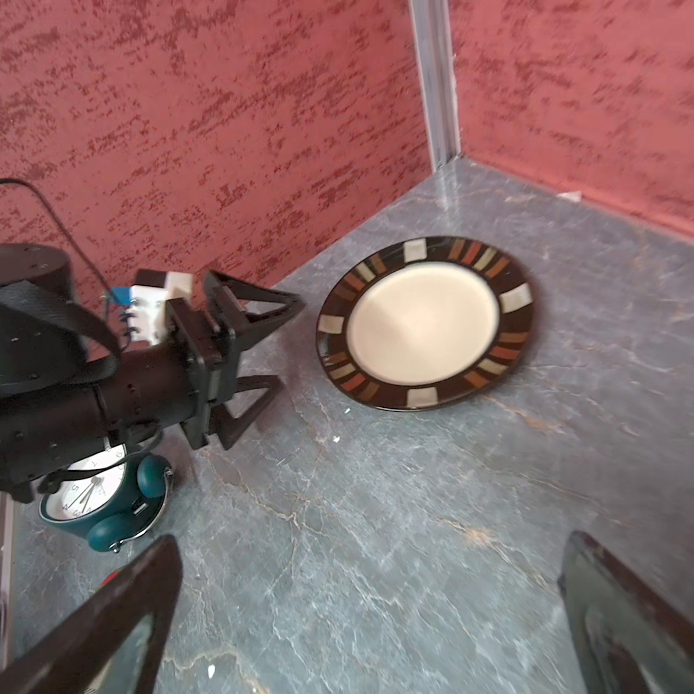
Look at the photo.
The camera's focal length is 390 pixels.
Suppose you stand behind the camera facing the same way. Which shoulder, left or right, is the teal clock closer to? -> Left
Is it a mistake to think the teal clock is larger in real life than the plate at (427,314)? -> Yes
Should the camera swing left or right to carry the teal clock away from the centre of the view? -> Right
